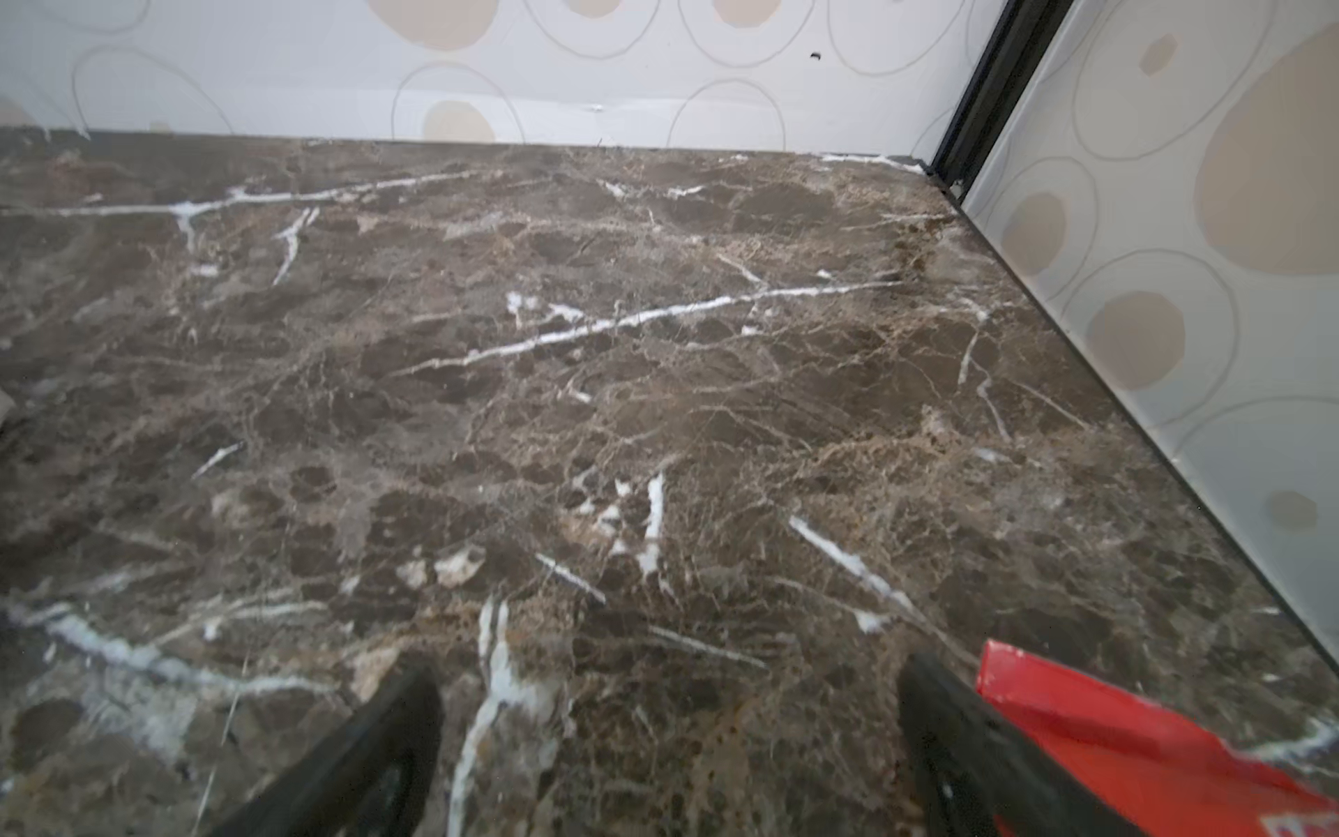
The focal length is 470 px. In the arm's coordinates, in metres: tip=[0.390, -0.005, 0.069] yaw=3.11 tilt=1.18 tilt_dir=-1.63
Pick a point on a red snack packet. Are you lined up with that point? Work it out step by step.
Red snack packet: at (1087, 725)
Going straight down, the gripper lands at: (656, 735)
Error right in the image ≈ 0.104 m
Error up in the image ≈ -0.002 m
Image right, in the arm's axes = (cos(yaw), sin(yaw)) = (cos(3.11), sin(3.11)) = (-1.000, 0.032)
Image up, in the arm's axes = (-sin(yaw), cos(yaw)) = (-0.032, -1.000)
Move = error right × image right + error up × image up = 0.104 × (-1.000, 0.032) + (-0.002) × (-0.032, -1.000) = (-0.104, 0.005) m
Target = tip + move = (0.390, -0.005) + (-0.104, 0.005) = (0.286, 0.000) m
Distance to move = √((-0.104)² + 0.005²) = 0.104 m
Lined up (within 0.02 m)? 0.104 ≥ 0.02, so no
